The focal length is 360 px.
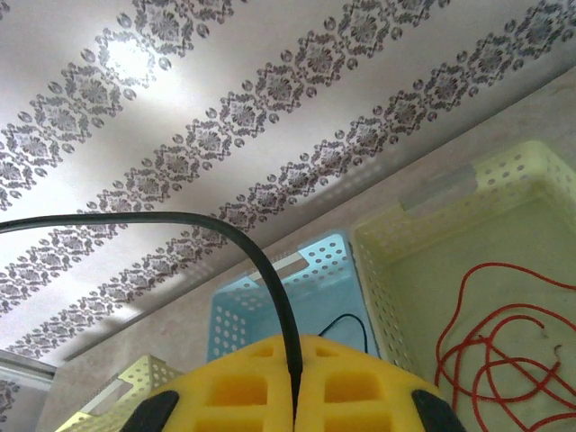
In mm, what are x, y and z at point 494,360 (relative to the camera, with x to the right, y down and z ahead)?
(190, 129, 322)

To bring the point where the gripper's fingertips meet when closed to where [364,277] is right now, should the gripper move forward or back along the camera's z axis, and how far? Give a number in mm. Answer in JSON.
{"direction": "forward", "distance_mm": 266}

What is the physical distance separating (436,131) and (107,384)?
59.6cm

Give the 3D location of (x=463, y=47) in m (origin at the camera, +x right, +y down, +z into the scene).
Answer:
(0.217, -0.213, 0.433)

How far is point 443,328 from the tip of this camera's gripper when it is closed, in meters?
0.323

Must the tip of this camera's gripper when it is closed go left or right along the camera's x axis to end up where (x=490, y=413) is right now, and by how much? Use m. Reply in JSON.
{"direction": "right", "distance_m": 0.174}

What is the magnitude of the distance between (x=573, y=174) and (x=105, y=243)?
2.029 feet

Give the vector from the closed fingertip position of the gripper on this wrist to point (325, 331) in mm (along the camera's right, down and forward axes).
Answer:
(46, 104, 347)

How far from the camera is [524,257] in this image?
1.167ft

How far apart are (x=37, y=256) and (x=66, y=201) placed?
0.144 m

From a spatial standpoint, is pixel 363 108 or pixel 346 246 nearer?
pixel 346 246

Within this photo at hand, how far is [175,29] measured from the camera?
0.383 metres

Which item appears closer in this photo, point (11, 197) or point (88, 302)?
point (11, 197)

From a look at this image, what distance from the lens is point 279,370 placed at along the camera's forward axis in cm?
7.1

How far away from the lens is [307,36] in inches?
15.94

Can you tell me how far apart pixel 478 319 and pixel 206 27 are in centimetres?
41.9

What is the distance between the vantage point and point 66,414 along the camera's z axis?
0.667 meters

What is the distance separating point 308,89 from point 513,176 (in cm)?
25.5

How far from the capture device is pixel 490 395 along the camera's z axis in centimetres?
31.0

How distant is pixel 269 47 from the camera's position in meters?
0.408

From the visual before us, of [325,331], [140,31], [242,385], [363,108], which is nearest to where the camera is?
[242,385]

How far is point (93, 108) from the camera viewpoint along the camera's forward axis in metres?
0.430

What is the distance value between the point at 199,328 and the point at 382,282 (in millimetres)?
334

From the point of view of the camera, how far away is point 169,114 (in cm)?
44.8

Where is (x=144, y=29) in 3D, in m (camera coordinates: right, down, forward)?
(-0.156, -0.207, 0.380)

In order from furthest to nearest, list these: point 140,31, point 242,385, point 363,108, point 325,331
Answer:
point 363,108, point 325,331, point 140,31, point 242,385

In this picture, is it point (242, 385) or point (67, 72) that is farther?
point (67, 72)
